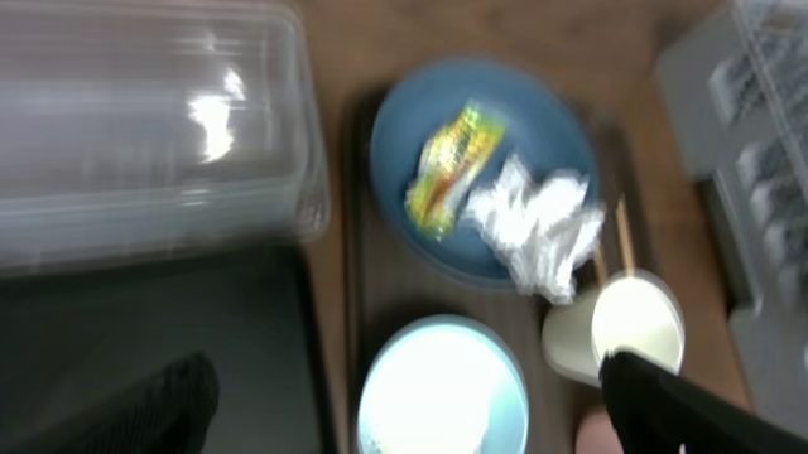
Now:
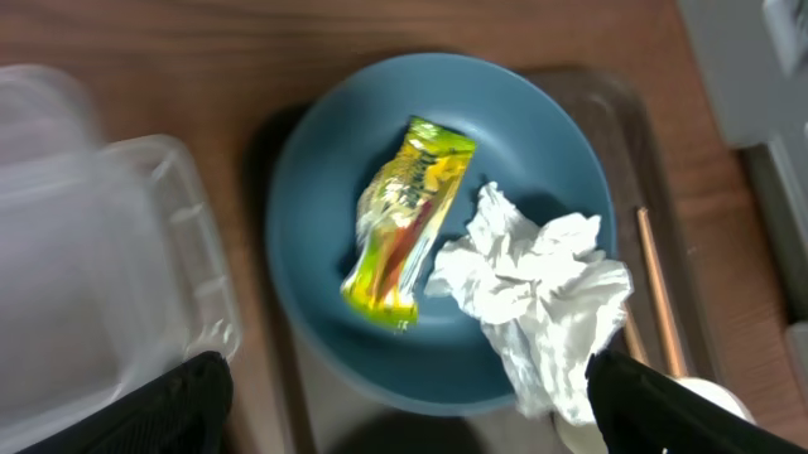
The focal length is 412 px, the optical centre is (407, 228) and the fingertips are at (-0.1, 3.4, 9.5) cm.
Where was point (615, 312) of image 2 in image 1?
[589, 238]
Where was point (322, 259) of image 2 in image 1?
[394, 180]
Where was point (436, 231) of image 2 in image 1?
[471, 181]
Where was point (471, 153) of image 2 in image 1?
[502, 133]
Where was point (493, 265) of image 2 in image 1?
[509, 206]
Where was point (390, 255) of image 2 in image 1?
[440, 185]
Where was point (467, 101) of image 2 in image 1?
[504, 98]
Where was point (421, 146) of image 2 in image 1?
[468, 122]
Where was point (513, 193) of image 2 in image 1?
[528, 164]
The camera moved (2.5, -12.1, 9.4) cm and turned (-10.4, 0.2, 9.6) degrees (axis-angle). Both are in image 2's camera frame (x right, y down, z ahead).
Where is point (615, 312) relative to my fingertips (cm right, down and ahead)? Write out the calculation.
In image 1: (589, 238)
Lens distortion: small
With the camera's turn undone = (589, 238) rotated by (10.4, -0.2, -9.6) degrees = (583, 132)
Disparity in y = 132 - 312 = -180 px
Pixels from centre = 132 - 228 = -96 px
Depth = (focal length * move down - pixels from centre * move ahead) / disparity = (412 * (-12.1) - (-96) * 9.4) / (-180) = (-4985.2 - (-902.4)) / (-180) = -4082.8 / (-180) = 22.7 cm
Right of the camera: about 11.6 cm
Down from the camera: about 4.7 cm
From the fingertips = (right, down, depth) - fingertips = (11.6, 4.7, 22.7) - (-0.1, 3.4, 9.5) = (11.7, 1.3, 13.2) cm
Would the fingertips close on that exact spot? no
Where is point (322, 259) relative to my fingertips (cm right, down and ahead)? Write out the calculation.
In image 1: (394, 180)
Lens distortion: small
With the camera's turn undone = (394, 180) rotated by (10.4, -0.2, -9.6) degrees = (377, 105)
Disparity in y = 105 - 259 = -154 px
Pixels from centre = 105 - 228 = -123 px
Depth = (focal length * move down - pixels from centre * move ahead) / disparity = (412 * (-12.1) - (-123) * 9.4) / (-154) = (-4985.2 - (-1156.2)) / (-154) = -3829 / (-154) = 24.9 cm
Right of the camera = (x - centre x) * depth / focal length = (322 - 407) * 24.9 / 412 = -5.1 cm
Down from the camera = (y - centre y) * depth / focal length = (259 - 228) * 24.9 / 412 = 1.9 cm
From the fingertips = (right, down, depth) - fingertips = (-5.1, 1.9, 24.9) - (-0.1, 3.4, 9.5) = (-5.0, -1.5, 15.4) cm
Would the fingertips close on that exact spot? no
